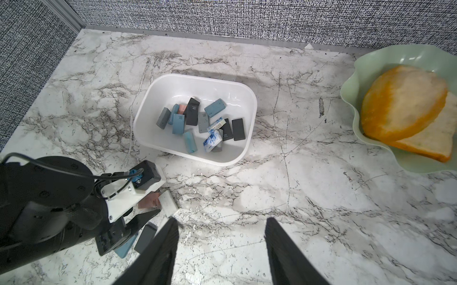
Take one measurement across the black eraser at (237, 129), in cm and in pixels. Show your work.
Actual size ≈ 4.5 cm
Edges: (236, 119), (239, 139)
Size in pixels = √((239 − 236)² + (139 − 119)²) = 20 px
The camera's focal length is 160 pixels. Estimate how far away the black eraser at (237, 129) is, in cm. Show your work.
Depth = focal length × actual size ÷ size in pixels = 160 × 4.5 ÷ 20 = 36.0 cm
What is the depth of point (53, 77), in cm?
52.5
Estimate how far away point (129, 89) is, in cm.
46.1
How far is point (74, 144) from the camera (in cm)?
42.9
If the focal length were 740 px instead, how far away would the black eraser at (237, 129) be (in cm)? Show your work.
Depth = focal length × actual size ÷ size in pixels = 740 × 4.5 ÷ 20 = 166.5 cm
